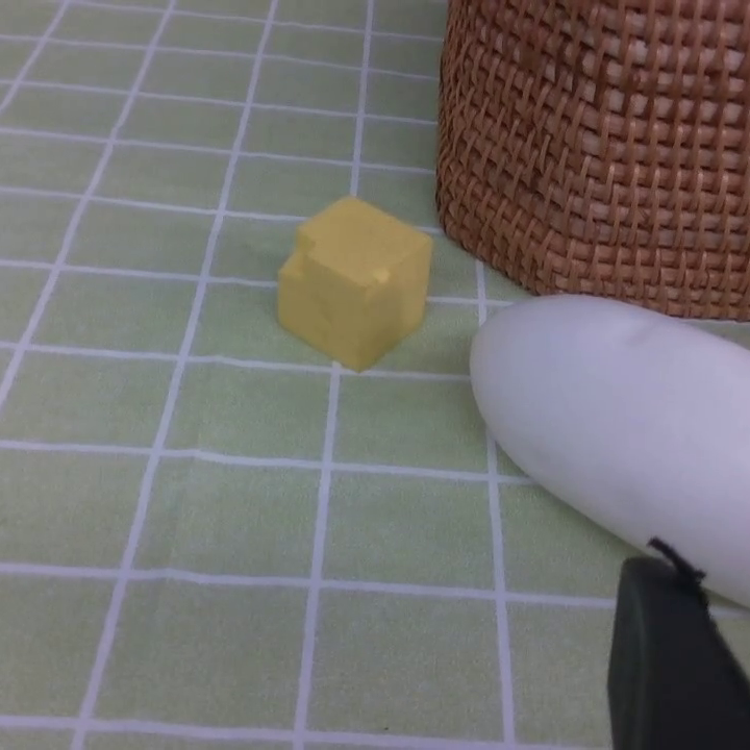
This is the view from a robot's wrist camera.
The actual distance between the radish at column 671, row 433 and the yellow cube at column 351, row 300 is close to 10.0 cm.
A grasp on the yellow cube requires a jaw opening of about 4.7 cm.
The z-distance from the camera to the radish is 21.5 cm.
